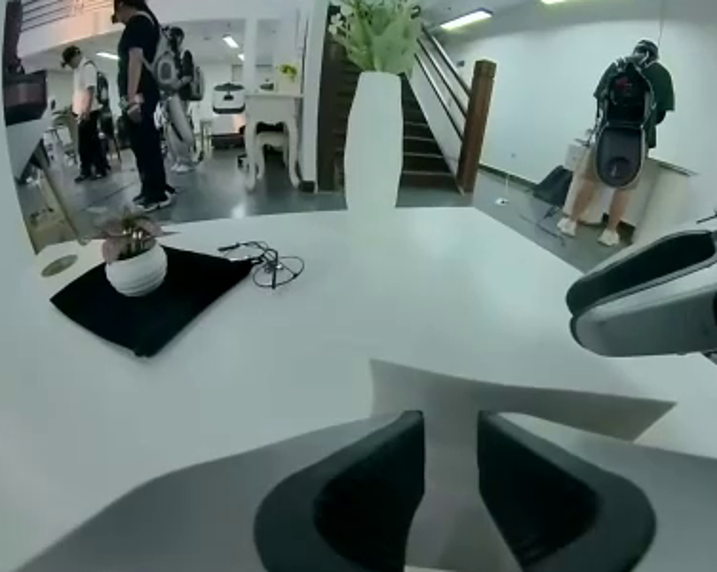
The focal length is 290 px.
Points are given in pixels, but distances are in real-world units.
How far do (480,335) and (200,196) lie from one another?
2655 mm

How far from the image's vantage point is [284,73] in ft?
6.78

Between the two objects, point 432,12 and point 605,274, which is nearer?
point 605,274

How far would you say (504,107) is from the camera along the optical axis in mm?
3048

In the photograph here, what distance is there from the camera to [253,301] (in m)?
0.28

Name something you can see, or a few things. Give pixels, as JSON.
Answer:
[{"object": "small potted plant", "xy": [135, 268]}]

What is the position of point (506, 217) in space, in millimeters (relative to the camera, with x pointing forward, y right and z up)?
(2072, 1180, 564)

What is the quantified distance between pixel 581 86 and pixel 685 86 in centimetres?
111.3

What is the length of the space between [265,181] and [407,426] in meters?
2.91

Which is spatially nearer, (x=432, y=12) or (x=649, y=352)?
(x=649, y=352)

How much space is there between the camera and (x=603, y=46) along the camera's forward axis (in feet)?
5.29

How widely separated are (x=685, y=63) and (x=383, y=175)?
3129 mm

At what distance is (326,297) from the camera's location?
280 mm

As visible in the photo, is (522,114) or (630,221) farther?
(522,114)

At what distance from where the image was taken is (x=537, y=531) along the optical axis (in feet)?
0.20

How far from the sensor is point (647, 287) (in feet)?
0.29

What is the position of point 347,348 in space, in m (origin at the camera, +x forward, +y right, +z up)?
(0.224, -0.010, -0.048)

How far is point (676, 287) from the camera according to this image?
2.91 inches
